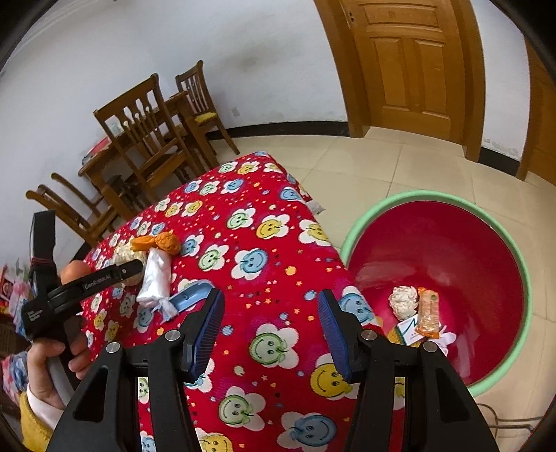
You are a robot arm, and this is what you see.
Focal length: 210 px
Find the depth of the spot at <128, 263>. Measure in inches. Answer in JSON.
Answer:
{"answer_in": 8.3}
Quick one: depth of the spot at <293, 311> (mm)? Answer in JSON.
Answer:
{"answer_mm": 160}
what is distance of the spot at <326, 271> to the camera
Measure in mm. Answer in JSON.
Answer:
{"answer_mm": 174}
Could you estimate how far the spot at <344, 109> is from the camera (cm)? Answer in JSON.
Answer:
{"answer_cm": 127.2}
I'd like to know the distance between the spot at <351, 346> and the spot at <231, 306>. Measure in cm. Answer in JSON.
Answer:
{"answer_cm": 13.0}
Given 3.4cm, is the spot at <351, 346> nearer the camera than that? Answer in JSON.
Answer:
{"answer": false}
